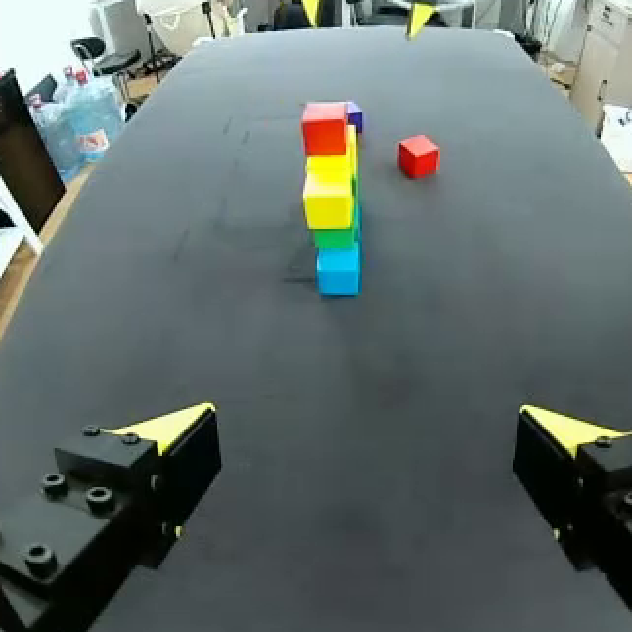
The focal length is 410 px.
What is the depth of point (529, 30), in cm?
235.9
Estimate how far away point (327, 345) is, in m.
0.299
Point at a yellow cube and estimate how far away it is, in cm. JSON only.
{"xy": [327, 192], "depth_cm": 27.3}
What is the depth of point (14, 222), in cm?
125.2
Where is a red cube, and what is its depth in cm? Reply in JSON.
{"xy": [327, 124], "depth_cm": 28.0}
